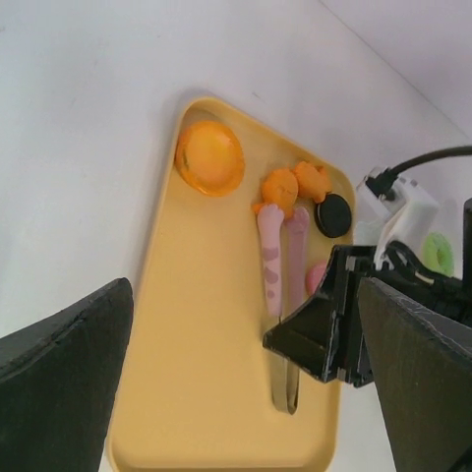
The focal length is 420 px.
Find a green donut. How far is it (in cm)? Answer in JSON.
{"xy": [437, 253], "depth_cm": 52.2}
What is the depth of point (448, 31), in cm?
51.2
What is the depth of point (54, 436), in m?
0.09
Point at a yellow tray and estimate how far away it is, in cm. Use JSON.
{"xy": [205, 374], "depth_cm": 33.8}
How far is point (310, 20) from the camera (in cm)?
49.3
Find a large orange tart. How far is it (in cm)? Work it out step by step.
Position in the image: (208, 156)
Edges: (209, 120), (209, 196)
Span in pixels = 196 − 120 = 76 px
Actual span ≈ 6.6 cm
Depth = focal length × actual span / span in pixels = 420 × 6.6 / 76 = 36.5 cm
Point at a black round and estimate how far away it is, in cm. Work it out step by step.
Position in the image: (332, 214)
Edges: (333, 193), (333, 238)
Span in pixels = 238 − 193 = 45 px
Actual span ≈ 4.8 cm
Depth = focal length × actual span / span in pixels = 420 × 4.8 / 45 = 44.8 cm
